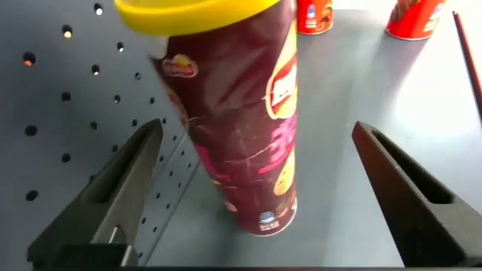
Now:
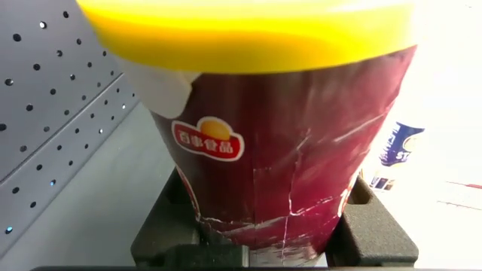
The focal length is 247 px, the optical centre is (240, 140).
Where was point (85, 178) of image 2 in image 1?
hidden
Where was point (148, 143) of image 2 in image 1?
hidden
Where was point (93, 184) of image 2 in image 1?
hidden
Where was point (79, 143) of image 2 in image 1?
hidden
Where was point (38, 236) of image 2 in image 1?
[188, 220]
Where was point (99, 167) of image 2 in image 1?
hidden
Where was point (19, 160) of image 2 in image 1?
[171, 152]
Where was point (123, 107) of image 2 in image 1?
hidden
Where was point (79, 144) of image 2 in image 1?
hidden
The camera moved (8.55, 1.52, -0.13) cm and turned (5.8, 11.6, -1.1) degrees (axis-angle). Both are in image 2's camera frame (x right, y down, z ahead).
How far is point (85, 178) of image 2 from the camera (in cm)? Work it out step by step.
Match in image 1: hidden, so can't triangulate
Estimated depth ≈ 27.7 cm
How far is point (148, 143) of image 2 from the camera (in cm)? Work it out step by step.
Match in image 1: hidden, so can't triangulate
Estimated depth ≈ 31.4 cm
